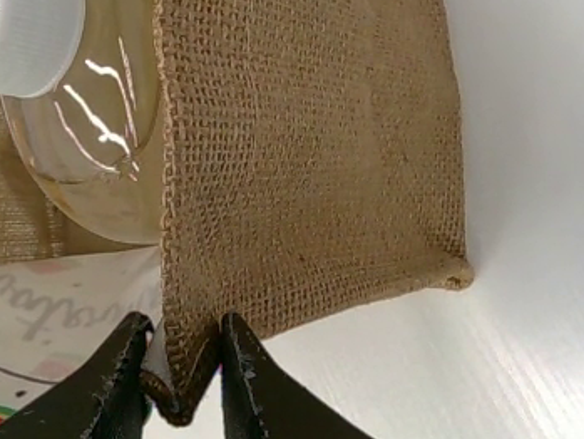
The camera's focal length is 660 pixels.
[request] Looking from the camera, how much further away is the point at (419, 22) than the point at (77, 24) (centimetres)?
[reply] Around 11.7 centimeters deeper.
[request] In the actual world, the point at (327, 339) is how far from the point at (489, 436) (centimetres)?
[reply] Somewhere around 6.9 centimeters.
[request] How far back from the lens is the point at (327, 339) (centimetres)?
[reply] The camera is 27.0 centimeters from the point at (327, 339).
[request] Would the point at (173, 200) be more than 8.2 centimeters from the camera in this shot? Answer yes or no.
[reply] yes
